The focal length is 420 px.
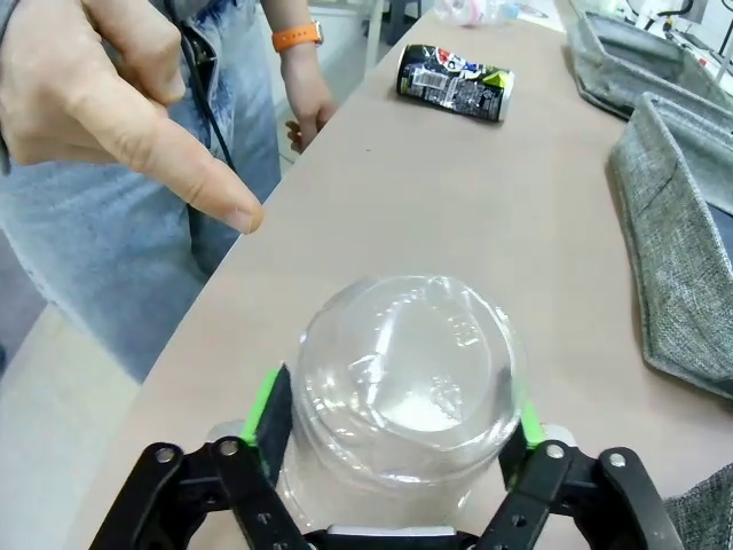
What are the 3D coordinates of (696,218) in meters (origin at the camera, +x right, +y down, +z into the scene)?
(0.200, -0.039, 0.197)

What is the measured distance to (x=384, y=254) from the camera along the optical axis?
25.6 cm

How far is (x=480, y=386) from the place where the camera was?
116 millimetres

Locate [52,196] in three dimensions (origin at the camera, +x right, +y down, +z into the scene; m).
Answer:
(-0.258, -0.069, 0.262)

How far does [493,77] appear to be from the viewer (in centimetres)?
34.4

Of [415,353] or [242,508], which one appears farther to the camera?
[415,353]

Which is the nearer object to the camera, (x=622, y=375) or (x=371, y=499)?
(x=371, y=499)

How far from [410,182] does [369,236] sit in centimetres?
6.6

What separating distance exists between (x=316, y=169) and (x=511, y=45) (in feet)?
1.454

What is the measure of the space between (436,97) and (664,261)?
254mm

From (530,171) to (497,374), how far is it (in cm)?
26.1

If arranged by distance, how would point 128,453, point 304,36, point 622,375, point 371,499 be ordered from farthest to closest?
point 304,36 > point 622,375 > point 128,453 > point 371,499

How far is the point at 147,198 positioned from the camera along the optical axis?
1.107 feet

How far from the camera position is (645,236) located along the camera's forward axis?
26.0 cm

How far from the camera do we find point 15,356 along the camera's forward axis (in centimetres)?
105.2

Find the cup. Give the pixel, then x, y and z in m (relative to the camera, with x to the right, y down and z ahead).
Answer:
(401, 367), at (0.009, 0.025, 0.118)

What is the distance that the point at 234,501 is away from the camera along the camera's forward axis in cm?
7.9

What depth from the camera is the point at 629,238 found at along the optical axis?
286mm
